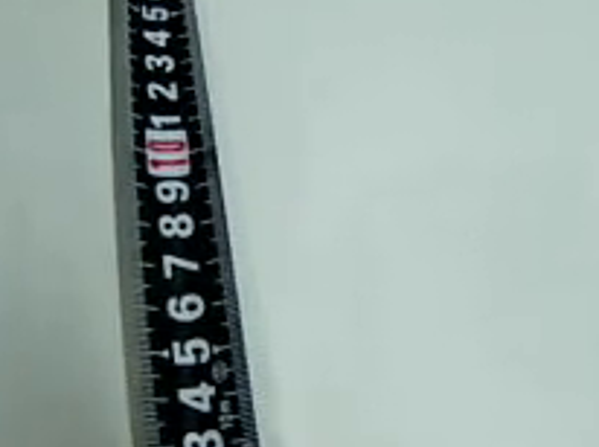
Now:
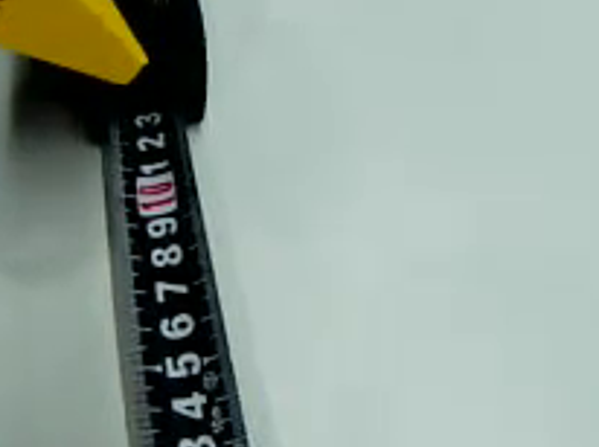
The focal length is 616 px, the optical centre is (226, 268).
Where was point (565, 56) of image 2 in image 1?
out of view
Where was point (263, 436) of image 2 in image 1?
[212, 79]
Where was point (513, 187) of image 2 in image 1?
out of view
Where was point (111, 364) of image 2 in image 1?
[95, 32]
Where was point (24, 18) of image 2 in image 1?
out of view
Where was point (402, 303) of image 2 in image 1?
[336, 2]
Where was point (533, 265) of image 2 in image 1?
out of view
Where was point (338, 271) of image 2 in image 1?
out of view
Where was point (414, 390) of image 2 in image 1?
[340, 59]
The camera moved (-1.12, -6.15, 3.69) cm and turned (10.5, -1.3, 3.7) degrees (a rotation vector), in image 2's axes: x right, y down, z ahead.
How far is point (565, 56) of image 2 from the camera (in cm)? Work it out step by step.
Same point in image 1: out of view, so can't triangulate
Depth ≈ 20.0 cm
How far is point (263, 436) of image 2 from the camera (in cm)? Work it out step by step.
Same point in image 1: (212, 79)
Lens distortion: too large to triangulate
Depth ≈ 14.1 cm
